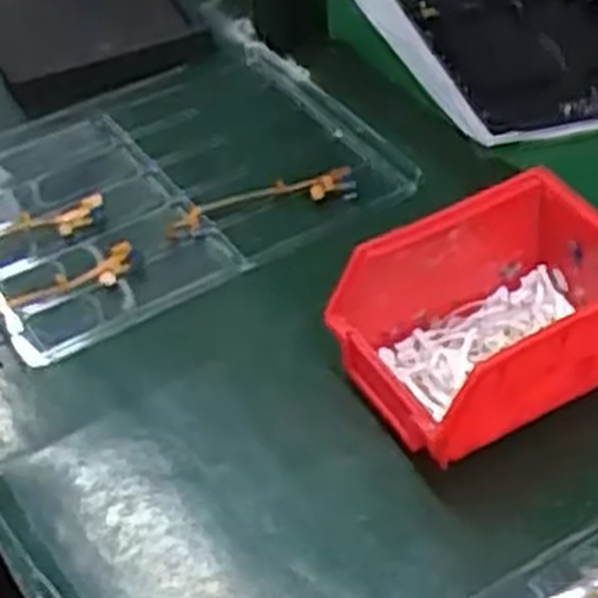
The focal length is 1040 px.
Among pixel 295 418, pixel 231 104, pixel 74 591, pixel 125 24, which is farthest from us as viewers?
pixel 125 24

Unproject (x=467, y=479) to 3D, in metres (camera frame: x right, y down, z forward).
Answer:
(0.082, 0.088, 0.499)

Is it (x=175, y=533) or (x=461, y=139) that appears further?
(x=461, y=139)

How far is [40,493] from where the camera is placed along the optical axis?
21.16 inches

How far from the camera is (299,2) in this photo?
1.10m

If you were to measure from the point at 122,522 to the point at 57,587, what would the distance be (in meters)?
0.04

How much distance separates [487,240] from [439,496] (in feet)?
0.48

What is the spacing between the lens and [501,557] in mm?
460

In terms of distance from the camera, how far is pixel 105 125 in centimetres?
77.7

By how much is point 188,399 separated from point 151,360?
43mm

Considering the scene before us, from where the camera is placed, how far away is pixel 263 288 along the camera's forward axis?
2.077ft

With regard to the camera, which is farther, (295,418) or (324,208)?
(324,208)

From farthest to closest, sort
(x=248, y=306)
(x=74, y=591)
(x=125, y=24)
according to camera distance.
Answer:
(x=125, y=24) → (x=248, y=306) → (x=74, y=591)

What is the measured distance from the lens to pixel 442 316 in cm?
57.7

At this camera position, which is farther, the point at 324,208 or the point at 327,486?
the point at 324,208

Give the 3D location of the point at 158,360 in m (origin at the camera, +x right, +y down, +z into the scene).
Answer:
(-0.080, 0.035, 0.599)

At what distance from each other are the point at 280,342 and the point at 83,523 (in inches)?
5.73

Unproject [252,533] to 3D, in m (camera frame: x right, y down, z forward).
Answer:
(-0.022, 0.112, 0.494)

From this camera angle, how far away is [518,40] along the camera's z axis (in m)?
0.82

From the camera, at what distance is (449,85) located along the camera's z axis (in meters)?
0.78

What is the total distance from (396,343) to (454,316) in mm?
38

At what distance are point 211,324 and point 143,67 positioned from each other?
0.30m

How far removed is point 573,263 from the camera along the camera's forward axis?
1.871ft
